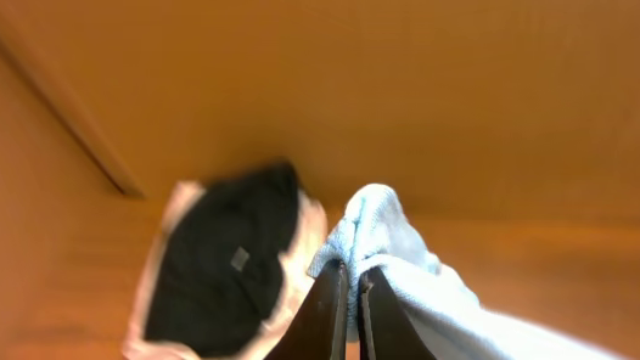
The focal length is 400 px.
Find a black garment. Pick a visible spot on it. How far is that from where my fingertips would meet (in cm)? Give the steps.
Where the fingertips would meet: pixel (354, 282), depth ≈ 9.5 cm
Black garment: pixel (217, 292), depth ≈ 52.6 cm
Ahead = object depth - fingertip depth = 52.6 - 9.5 = 43.1 cm
Right of the fingertips ≈ -18.7 cm
Down from the fingertips ≈ 16.7 cm
Total distance = sqrt(ahead^2 + right^2 + down^2) = sqrt(43.1^2 + (-18.7)^2 + 16.7^2) = 49.9 cm
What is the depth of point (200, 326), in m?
0.520
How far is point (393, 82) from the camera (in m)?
0.526
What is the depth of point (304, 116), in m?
0.583
